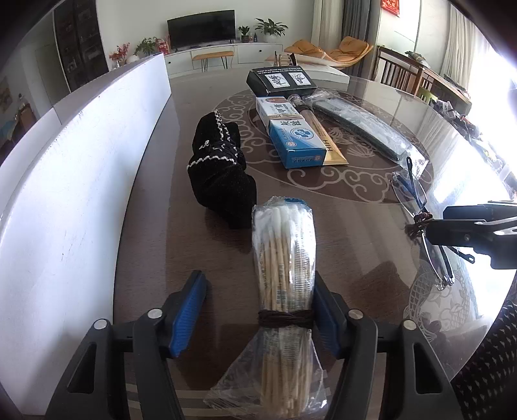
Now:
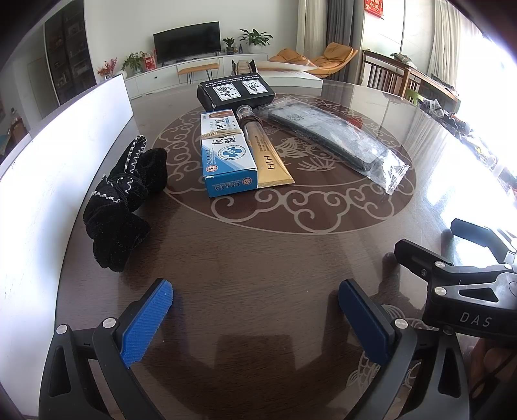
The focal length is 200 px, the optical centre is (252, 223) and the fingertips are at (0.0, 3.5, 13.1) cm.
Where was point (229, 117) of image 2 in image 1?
[285, 103]
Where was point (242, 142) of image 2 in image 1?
[307, 126]
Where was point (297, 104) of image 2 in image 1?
[335, 98]
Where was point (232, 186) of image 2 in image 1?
[306, 160]
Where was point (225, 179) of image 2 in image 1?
[302, 154]
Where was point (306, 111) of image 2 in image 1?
[345, 105]
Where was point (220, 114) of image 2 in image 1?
[276, 100]
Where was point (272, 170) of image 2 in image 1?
[331, 152]
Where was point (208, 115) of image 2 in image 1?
[264, 99]
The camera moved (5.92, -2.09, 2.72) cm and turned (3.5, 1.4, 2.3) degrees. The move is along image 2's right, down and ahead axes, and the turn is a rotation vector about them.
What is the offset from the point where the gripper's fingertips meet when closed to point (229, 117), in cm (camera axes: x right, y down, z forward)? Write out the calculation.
In image 1: (285, 103)
Lens distortion: too large to triangulate
Depth by eye ~ 21.0 cm
Right of the camera ~ -2.8 cm
Down from the camera ~ -12.5 cm
Offset = (right, down, depth) - fingertips = (-2.8, -12.5, 21.0) - (0.0, 3.5, 13.1) = (-2.8, -16.0, 7.9) cm
Between the fingers? no
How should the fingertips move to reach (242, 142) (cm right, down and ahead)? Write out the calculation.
In image 1: (307, 126)
Lens distortion: too large to triangulate
Depth by eye ~ 17.0 cm
Right of the camera ~ -0.9 cm
Down from the camera ~ -7.4 cm
Offset = (right, down, depth) - fingertips = (-0.9, -7.4, 17.0) - (0.0, 3.5, 13.1) = (-0.9, -10.9, 3.9) cm
Between the fingers? no
